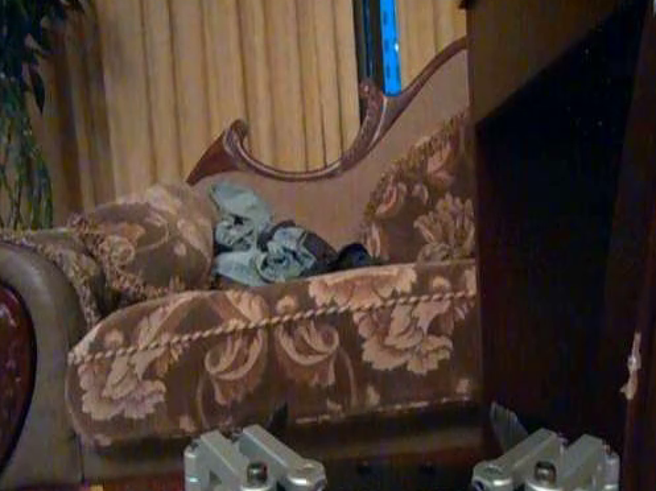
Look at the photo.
Question: What's the range from the camera to the spot at x=310, y=90, in cm?
Answer: 234 cm

Question: What's the 3D distance the spot at x=306, y=346 to the spot at x=310, y=90, in cm?
Answer: 165 cm

Question: When you look at this picture and think about how far things are from the camera, which would you say is nearer, the spot at x=454, y=177 or the spot at x=306, y=346?
Answer: the spot at x=306, y=346

Question: What is the distance between the camera and the spot at x=57, y=157, in cm?
Answer: 250 cm

Question: Taking the spot at x=503, y=149 as the closer one, how much farther is the spot at x=197, y=168, in cm?
Answer: 137 cm

Question: Is the spot at x=197, y=268 less than 160 cm away from where the picture was taken? Return a boolean.
Answer: true

